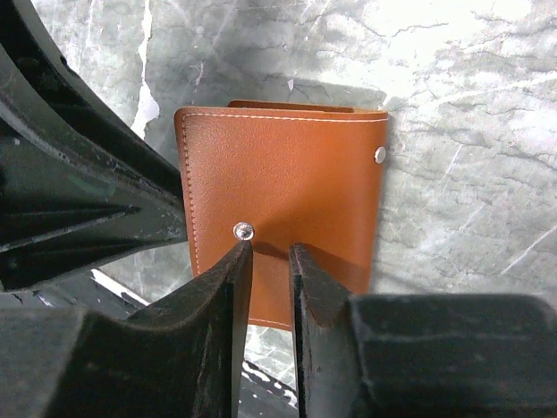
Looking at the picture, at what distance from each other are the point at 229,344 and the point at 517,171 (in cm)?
11.3

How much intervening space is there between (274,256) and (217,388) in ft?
0.264

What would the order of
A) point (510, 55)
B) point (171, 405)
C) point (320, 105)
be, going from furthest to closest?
point (320, 105) > point (510, 55) > point (171, 405)

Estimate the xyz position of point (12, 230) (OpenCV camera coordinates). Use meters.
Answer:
(-0.090, 0.007, 0.120)

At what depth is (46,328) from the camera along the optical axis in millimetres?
33

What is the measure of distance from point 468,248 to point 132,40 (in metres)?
0.187

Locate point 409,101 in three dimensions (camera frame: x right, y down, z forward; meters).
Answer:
(0.049, -0.040, 0.130)

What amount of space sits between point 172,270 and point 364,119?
0.509 ft

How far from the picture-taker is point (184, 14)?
16.2 centimetres

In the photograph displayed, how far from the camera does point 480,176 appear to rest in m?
0.128

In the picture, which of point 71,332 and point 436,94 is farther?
point 436,94

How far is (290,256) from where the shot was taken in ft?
0.461

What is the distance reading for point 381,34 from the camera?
12.8 centimetres

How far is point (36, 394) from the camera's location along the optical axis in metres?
0.029

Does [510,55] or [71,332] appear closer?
[71,332]

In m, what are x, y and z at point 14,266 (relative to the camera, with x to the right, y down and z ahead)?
(-0.095, 0.021, 0.127)

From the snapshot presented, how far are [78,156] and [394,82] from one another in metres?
0.113

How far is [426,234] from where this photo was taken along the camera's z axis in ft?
0.469

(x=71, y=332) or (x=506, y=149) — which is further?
(x=506, y=149)

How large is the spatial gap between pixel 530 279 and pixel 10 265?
19.1 centimetres

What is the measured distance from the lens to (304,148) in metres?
0.130

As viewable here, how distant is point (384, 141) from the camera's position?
0.132 metres

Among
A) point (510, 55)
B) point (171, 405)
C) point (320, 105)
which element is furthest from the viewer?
point (320, 105)
